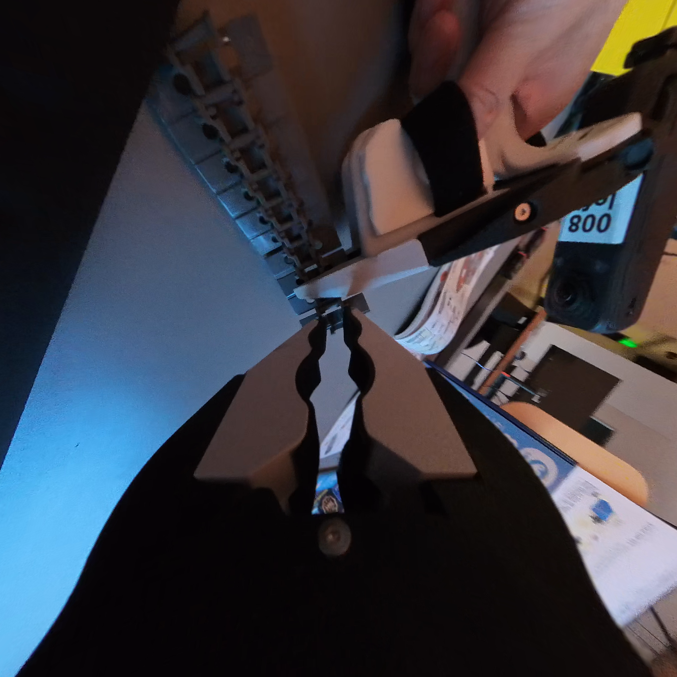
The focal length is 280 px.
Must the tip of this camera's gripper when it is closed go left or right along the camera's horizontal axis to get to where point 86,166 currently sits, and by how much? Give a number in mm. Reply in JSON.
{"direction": "left", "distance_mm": 61}

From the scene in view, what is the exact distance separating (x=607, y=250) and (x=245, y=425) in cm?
18.6

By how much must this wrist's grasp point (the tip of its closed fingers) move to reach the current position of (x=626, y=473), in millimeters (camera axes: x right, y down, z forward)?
(422, 211, 262)

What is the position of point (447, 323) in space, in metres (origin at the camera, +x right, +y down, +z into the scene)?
(0.137, -0.019, 0.357)

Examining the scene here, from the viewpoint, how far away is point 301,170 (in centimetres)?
10.9

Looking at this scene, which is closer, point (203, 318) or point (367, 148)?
point (367, 148)

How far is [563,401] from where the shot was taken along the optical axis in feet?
4.74

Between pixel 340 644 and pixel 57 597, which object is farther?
pixel 57 597

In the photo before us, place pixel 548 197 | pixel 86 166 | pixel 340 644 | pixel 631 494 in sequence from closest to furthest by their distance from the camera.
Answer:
pixel 340 644
pixel 86 166
pixel 548 197
pixel 631 494

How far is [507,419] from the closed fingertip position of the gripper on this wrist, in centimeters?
35.2

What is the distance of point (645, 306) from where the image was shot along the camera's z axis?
3878 mm

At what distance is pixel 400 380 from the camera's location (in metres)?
0.09

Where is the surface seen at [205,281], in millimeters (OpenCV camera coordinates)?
(-60, -26, 128)

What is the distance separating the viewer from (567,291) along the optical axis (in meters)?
0.17

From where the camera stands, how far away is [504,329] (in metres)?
1.56

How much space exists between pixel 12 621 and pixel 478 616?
26.4 cm

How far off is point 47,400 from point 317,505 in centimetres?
47.2

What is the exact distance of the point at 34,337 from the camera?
0.08m

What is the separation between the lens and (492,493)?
0.06 metres

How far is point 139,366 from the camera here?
12.9 cm

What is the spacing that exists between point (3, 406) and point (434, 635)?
12.8cm

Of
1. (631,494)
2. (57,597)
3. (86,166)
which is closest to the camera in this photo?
(86,166)

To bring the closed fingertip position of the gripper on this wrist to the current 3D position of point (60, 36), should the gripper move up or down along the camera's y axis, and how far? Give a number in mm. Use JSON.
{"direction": "up", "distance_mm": 46}

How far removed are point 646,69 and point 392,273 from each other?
0.13m

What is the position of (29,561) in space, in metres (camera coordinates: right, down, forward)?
(-0.159, 0.115, 0.146)

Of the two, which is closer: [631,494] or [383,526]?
[383,526]

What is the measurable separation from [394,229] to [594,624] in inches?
4.79
